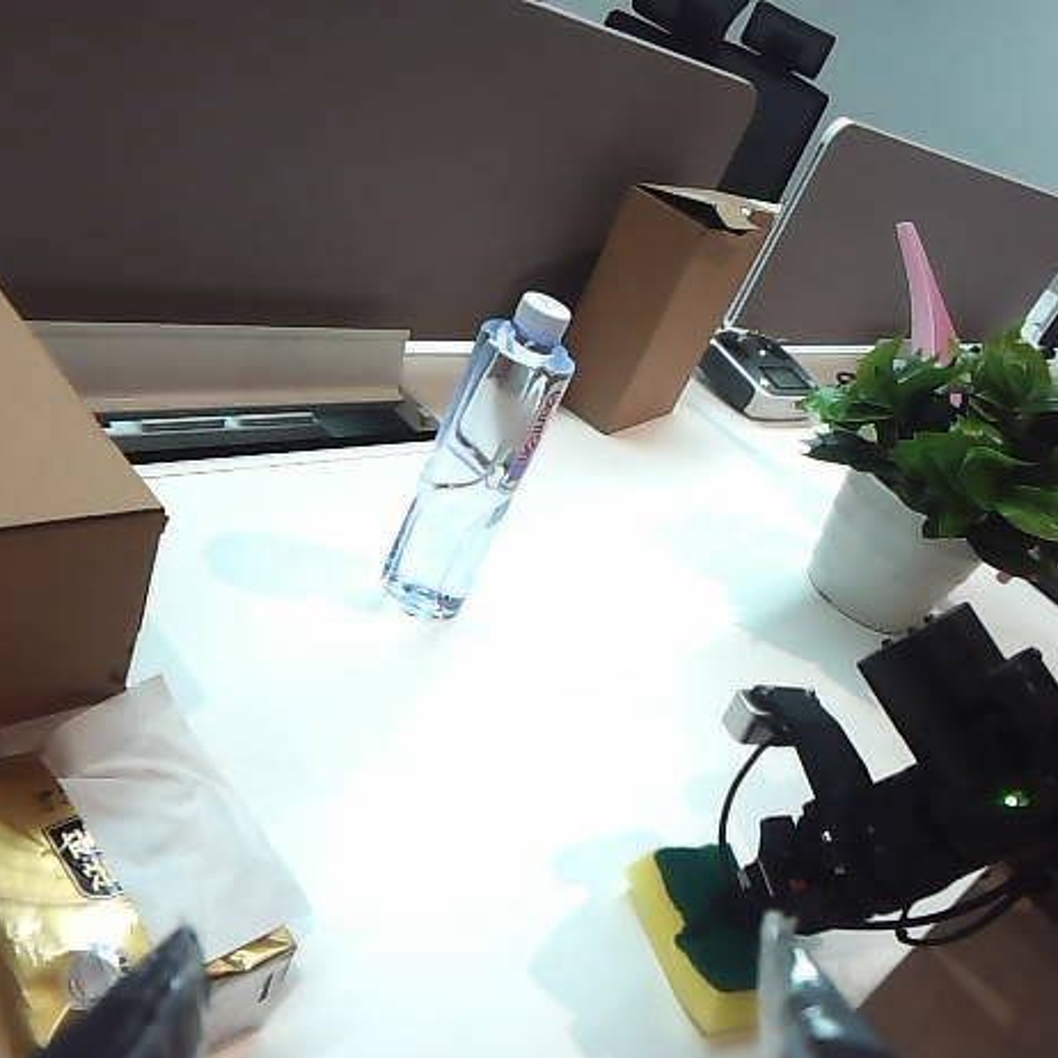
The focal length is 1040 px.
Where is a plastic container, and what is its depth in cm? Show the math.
Position in the image: (520, 367)
Edges: (438, 436), (523, 476)
Apparent size = sqrt((523 - 438)^2 + (476 - 436)^2) = 94 px
Real size ≈ 6.0 cm
Distance = focal length * real size / apparent size = 1040 * 6.0 / 94 = 66.4 cm
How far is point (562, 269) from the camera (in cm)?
109.5
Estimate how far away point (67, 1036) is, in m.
0.08
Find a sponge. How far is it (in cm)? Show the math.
Position in the image: (678, 882)
Edges: (657, 957), (742, 923)
Apparent size = sqrt((742 - 657)^2 + (957 - 923)^2) = 92 px
Real size ≈ 4.9 cm
Distance = focal length * real size / apparent size = 1040 * 4.9 / 92 = 55.4 cm
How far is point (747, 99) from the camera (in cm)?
111.1
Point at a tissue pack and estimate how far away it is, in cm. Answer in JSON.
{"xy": [26, 921], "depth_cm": 38.0}
